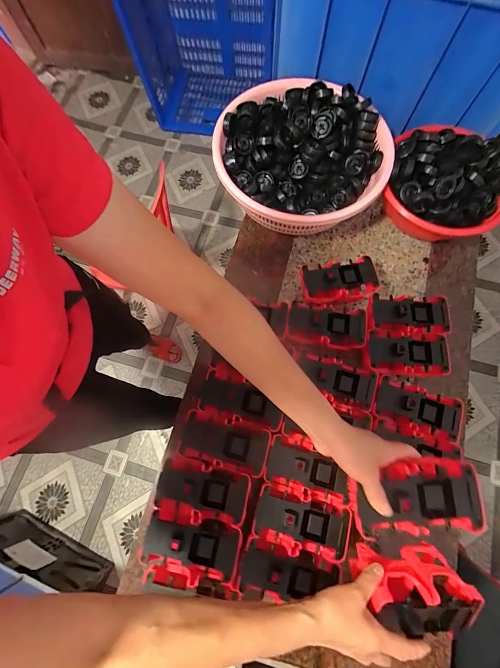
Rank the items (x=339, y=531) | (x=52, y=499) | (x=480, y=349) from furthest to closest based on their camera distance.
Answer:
(x=480, y=349) → (x=52, y=499) → (x=339, y=531)

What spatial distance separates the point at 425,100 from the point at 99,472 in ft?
5.27

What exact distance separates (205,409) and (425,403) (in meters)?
0.40

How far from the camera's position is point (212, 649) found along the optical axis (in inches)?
11.24

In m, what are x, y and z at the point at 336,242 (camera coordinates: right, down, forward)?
(0.217, -0.227, 0.741)

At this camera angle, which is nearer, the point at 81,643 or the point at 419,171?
the point at 81,643

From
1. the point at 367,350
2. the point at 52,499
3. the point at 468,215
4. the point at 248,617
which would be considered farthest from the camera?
the point at 52,499

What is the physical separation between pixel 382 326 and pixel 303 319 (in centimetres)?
15.8

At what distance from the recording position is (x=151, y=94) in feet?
5.06

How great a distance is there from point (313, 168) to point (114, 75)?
180.3 cm

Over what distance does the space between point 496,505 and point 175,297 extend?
1449mm

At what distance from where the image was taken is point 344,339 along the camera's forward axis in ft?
1.92

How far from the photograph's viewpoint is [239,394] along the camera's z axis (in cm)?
54.8

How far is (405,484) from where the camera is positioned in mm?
369

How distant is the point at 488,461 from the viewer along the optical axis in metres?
1.15

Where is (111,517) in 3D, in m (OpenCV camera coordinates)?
(-0.529, 0.697, 1.135)

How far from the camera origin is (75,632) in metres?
0.25

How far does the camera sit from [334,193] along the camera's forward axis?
2.291 ft

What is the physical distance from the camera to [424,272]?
72.2 centimetres

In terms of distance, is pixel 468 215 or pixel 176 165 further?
pixel 176 165

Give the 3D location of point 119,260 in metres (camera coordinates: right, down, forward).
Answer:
(-0.105, -0.059, 0.238)

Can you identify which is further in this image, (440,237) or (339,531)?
(440,237)

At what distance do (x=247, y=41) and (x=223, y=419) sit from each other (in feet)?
6.46
